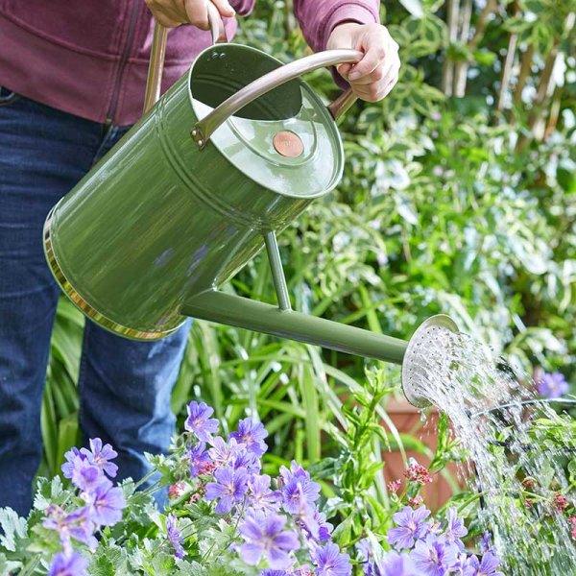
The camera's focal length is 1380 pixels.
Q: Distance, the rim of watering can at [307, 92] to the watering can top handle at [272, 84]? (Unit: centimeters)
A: 21
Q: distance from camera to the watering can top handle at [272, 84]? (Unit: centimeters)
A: 142
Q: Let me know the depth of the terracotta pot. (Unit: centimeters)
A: 295
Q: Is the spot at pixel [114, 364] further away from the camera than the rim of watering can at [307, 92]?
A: Yes
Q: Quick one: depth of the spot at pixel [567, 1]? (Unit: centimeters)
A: 346
